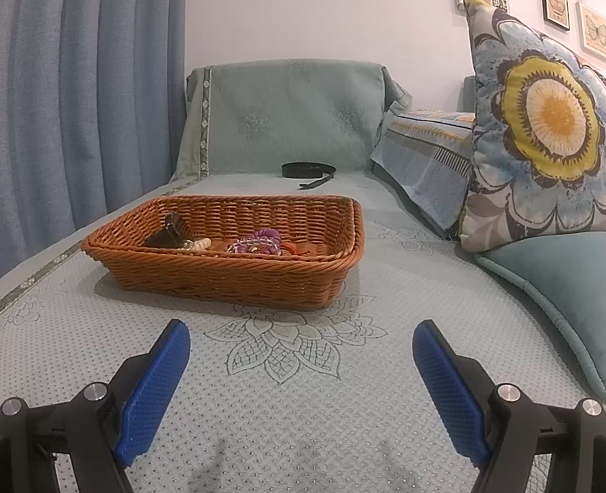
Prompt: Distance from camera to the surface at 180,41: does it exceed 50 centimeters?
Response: Yes.

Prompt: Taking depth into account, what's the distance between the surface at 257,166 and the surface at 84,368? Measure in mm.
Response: ~1046 millimeters

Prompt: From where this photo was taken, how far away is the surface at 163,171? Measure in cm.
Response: About 117.6 centimeters.

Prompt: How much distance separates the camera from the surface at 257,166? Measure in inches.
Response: Maybe 46.3 inches.

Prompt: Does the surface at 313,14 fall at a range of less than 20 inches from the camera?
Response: No.

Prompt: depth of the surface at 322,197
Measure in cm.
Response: Looks like 41.7 centimeters.

